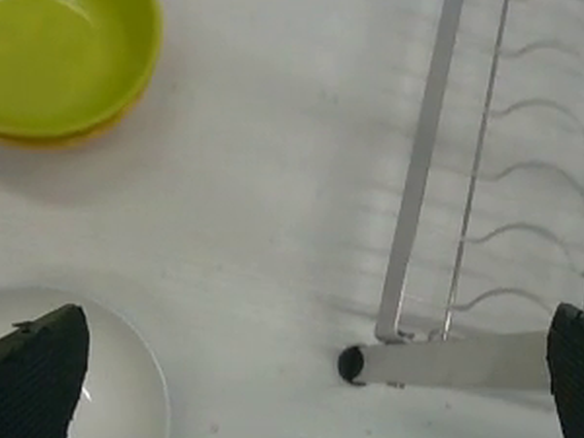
- Tell me how far into the scene pixel (x=123, y=8) sits, measured from the camera.
- 38.2 cm
- At what distance from the camera does pixel (x=403, y=328) appear?
- 38.5 cm
- What's the range from the camera to pixel (x=466, y=158)?
- 41.4 cm
- Give me the depth of pixel (x=544, y=316).
- 40.7 cm
- So how far away from us is pixel (x=339, y=417) in this picture?
- 41.8 cm
